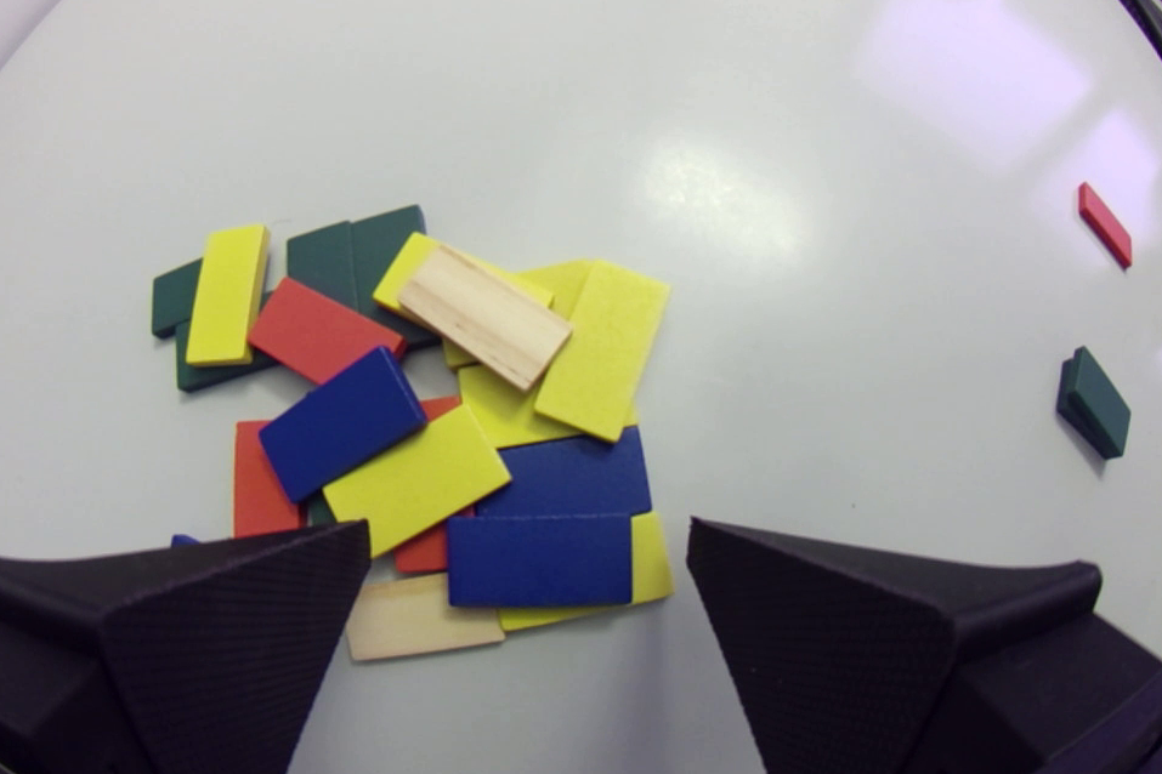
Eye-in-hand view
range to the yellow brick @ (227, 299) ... 0.140 m
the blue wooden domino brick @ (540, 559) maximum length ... 0.042 m
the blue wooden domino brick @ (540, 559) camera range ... 0.122 m
